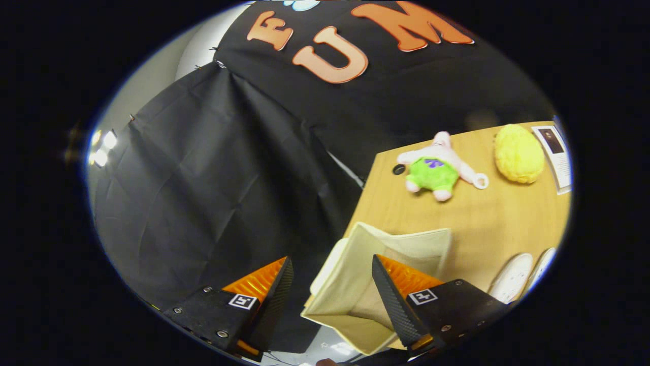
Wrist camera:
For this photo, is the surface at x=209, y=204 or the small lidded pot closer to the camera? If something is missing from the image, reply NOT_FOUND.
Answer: NOT_FOUND
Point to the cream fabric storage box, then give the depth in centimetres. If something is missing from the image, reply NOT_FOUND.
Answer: x=355, y=284, 33.9 cm
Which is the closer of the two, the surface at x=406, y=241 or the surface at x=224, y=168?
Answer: the surface at x=406, y=241
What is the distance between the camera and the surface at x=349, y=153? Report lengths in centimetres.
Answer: approximately 107.8 cm
